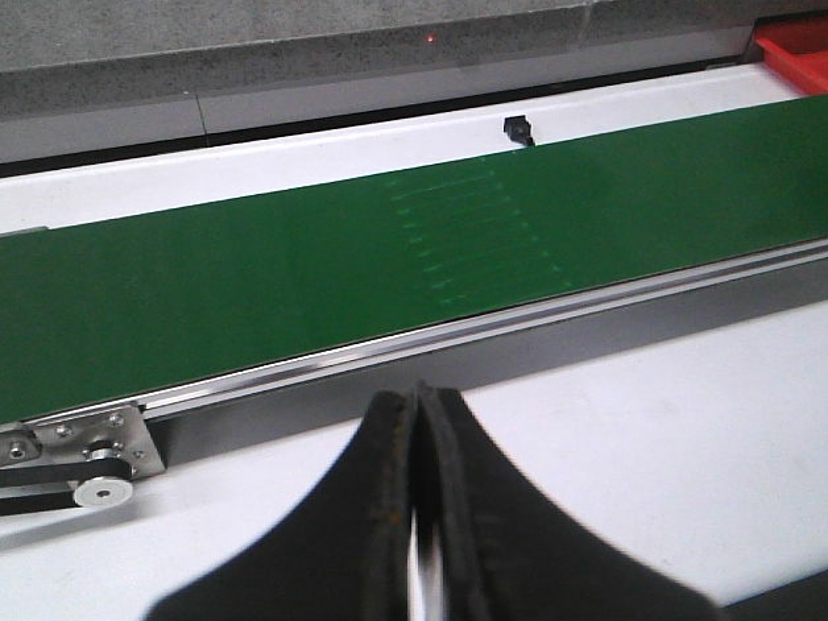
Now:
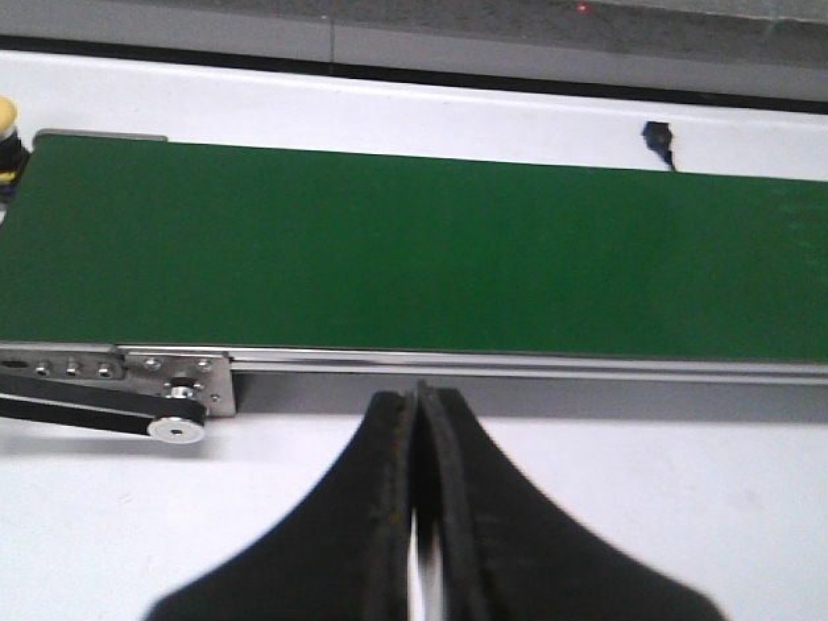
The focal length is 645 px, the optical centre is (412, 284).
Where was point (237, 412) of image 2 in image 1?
[167, 466]
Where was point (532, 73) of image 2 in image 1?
[393, 101]
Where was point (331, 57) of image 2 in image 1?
[204, 129]
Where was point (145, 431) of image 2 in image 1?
[72, 502]
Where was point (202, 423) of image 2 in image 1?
[129, 479]
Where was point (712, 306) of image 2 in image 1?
[583, 250]
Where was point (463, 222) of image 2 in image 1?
[344, 233]
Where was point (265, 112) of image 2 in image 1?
[150, 192]
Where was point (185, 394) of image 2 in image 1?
[105, 455]
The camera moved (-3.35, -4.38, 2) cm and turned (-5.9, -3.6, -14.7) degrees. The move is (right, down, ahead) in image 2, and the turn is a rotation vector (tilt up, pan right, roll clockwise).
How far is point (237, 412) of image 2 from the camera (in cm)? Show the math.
Same point in image 1: (167, 466)
Lens distortion: small
With the camera's turn undone = (167, 466) rotated by (5.9, 3.6, 14.7) degrees = (188, 334)
Parallax in y = 334 - 412 = -78 px
Pixels from centre = 334 - 284 = 50 px
Depth = (focal length * move down - pixels from centre * move ahead) / parallax = (645 * (-4.38) - 50 * 2) / (-78) = (-2825.1 - 100) / (-78) = -2925.1 / (-78) = 37.5 cm
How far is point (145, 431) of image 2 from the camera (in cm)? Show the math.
Same point in image 1: (72, 502)
Lens distortion: small
With the camera's turn undone = (72, 502) rotated by (5.9, 3.6, 14.7) degrees = (95, 343)
Parallax in y = 343 - 431 = -88 px
Pixels from centre = 343 - 284 = 59 px
Depth = (focal length * move down - pixels from centre * move ahead) / parallax = (645 * (-4.38) - 59 * 2) / (-88) = (-2825.1 - 118) / (-88) = -2943.1 / (-88) = 33.4 cm
